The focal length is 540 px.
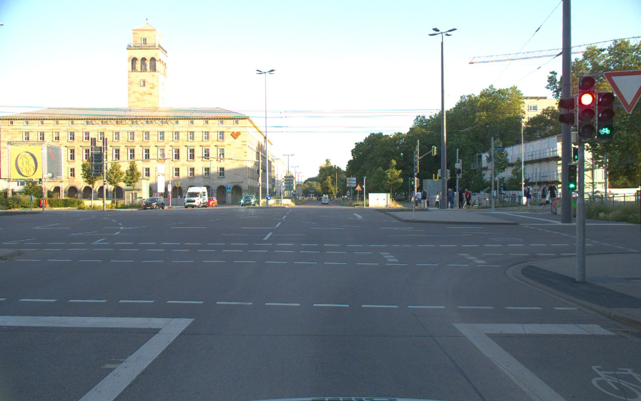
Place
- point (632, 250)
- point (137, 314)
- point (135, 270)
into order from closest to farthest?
point (137, 314) → point (135, 270) → point (632, 250)

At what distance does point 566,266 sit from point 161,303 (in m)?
8.85

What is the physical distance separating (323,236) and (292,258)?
6.04 meters

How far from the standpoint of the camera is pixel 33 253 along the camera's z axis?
13.7m

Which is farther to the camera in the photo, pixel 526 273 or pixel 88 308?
pixel 526 273

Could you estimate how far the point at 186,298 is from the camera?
7932 millimetres

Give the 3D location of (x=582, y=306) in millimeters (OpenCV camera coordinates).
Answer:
(3721, 1512, 7828)

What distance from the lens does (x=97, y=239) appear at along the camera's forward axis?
1773 centimetres

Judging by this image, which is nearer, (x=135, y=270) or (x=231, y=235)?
(x=135, y=270)

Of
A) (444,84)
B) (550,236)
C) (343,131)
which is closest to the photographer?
(550,236)

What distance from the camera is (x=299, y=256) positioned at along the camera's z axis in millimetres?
13457

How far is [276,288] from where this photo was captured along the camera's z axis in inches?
351

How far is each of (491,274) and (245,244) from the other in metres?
7.86

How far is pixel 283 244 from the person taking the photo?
16234 millimetres

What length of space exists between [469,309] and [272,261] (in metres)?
5.70

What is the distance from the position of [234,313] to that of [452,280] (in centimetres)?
472

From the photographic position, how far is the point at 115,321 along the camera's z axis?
21.5ft

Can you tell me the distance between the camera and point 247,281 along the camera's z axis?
9.56 meters

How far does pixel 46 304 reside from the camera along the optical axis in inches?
296

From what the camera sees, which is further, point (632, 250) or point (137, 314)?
point (632, 250)

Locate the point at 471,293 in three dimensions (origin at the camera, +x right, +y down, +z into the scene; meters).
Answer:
(2.37, 1.49, 8.75)

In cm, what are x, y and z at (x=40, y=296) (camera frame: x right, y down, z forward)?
(-424, 141, 801)

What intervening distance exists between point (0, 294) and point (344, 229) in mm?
14907
